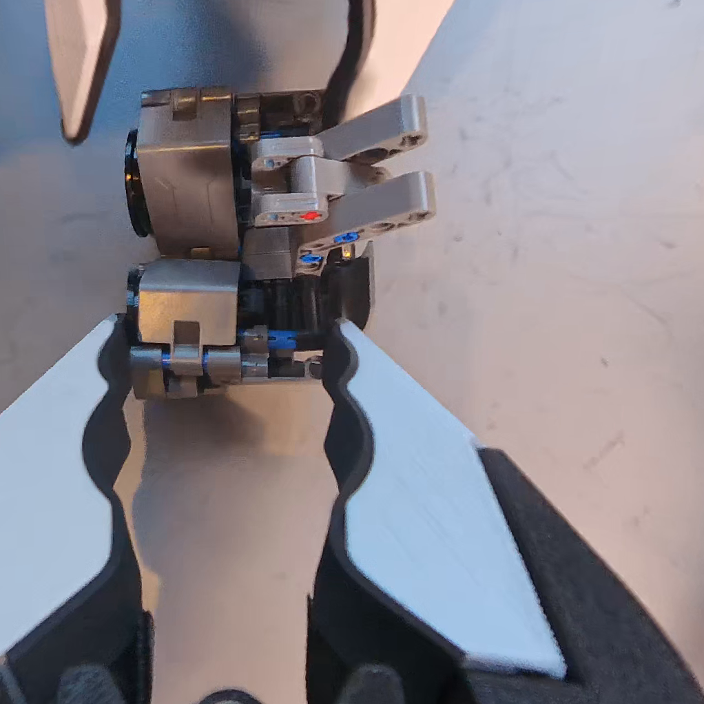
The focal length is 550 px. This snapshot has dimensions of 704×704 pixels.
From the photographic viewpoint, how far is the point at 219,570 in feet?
0.539

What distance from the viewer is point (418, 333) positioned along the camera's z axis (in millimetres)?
189

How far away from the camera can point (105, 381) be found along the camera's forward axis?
0.325 ft

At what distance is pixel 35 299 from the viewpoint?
16.6cm

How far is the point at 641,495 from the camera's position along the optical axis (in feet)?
0.637

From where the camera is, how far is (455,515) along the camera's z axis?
3.28 inches

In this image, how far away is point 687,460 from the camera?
0.199 metres

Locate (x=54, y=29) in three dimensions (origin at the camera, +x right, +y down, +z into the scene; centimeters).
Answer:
(-6.6, -7.1, 11.4)

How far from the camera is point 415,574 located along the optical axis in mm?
73

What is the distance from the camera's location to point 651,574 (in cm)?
19.0
